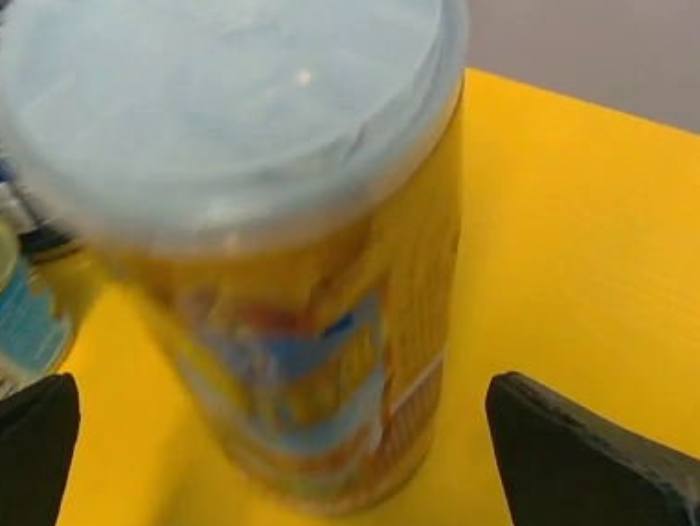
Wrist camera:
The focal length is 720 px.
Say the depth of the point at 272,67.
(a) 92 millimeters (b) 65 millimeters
a
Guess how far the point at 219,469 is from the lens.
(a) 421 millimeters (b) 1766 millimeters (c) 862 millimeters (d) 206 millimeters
d
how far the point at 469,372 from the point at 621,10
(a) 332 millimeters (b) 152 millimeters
a
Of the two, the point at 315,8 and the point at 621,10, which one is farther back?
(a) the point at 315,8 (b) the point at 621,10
b
